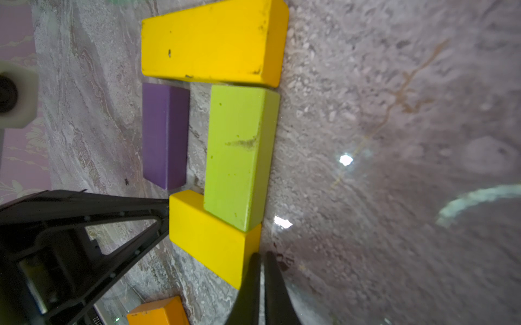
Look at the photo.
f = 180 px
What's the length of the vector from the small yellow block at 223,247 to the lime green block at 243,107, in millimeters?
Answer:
About 65 mm
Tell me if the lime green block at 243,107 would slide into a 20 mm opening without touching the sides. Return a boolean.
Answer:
False
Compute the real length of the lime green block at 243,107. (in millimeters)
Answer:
About 59 mm
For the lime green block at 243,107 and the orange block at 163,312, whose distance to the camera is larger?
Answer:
The orange block
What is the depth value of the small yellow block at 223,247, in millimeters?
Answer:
About 93 mm
